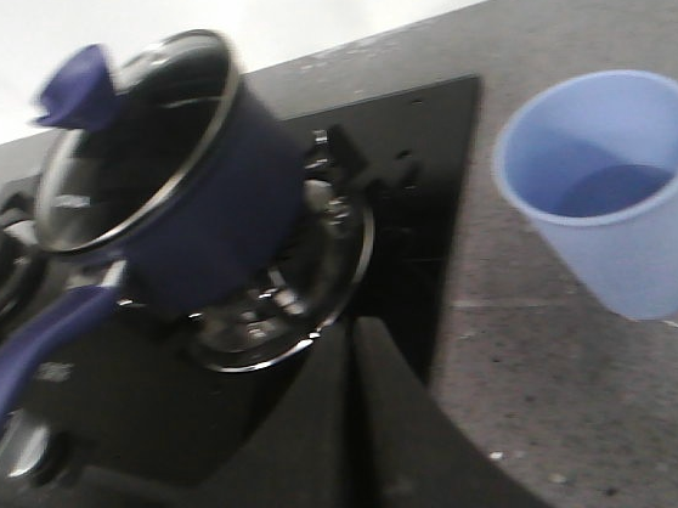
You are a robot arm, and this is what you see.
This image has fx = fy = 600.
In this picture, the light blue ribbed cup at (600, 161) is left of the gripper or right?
right

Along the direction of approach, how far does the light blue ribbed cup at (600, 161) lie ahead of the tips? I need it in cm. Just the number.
19.3

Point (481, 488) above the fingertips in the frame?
no

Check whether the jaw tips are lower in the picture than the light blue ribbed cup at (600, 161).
yes

